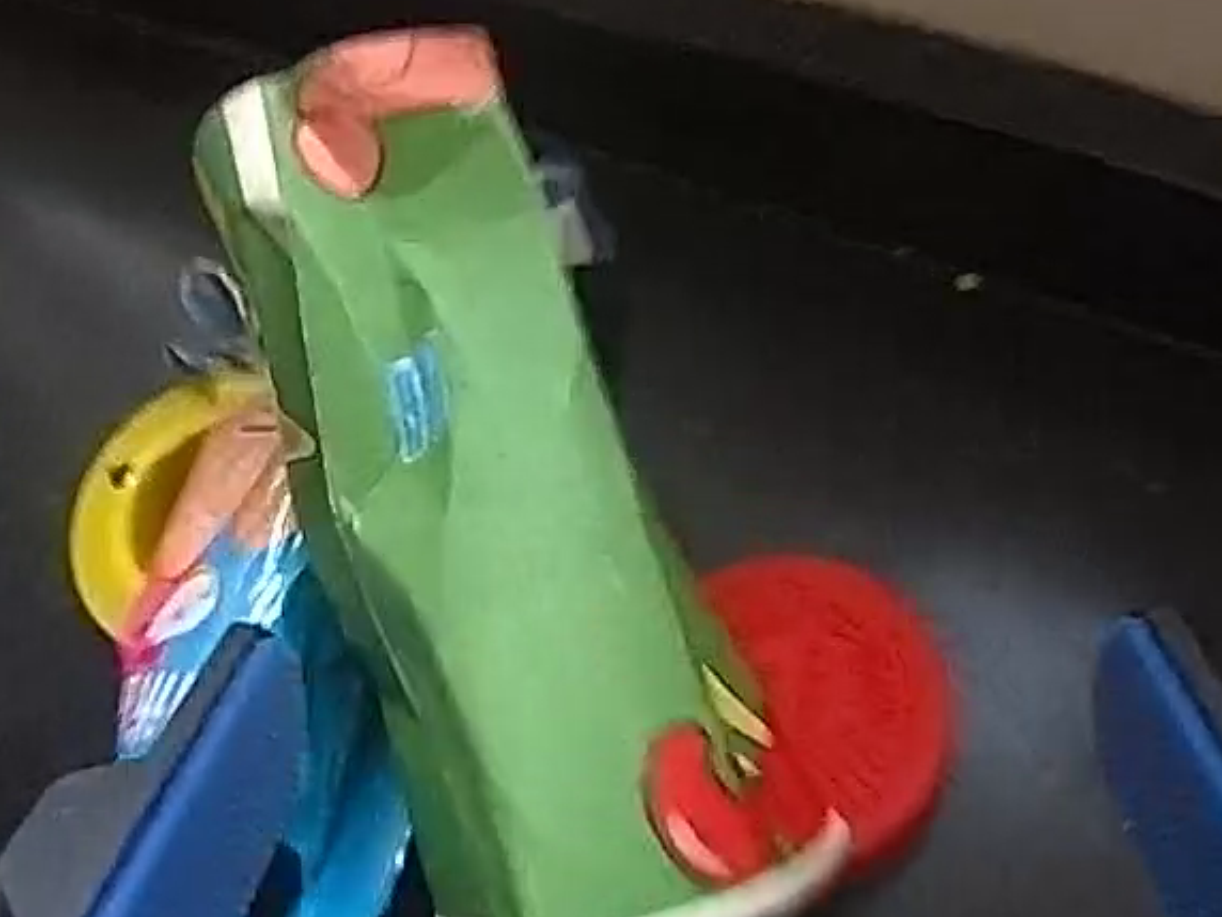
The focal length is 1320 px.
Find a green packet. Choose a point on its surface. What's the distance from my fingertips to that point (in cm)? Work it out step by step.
Where the fingertips would meet: at (714, 675), depth ≈ 12.9 cm
Green packet: at (558, 676), depth ≈ 14.3 cm
Ahead = object depth - fingertip depth = 14.3 - 12.9 = 1.4 cm
Right of the fingertips ≈ -1.7 cm
Down from the fingertips ≈ 0.4 cm
Straight-line distance = sqrt(ahead^2 + right^2 + down^2) = sqrt(1.4^2 + (-1.7)^2 + 0.4^2) = 2.2 cm
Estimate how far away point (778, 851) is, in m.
0.14
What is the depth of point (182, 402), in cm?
22.0
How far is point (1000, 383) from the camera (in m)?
0.23
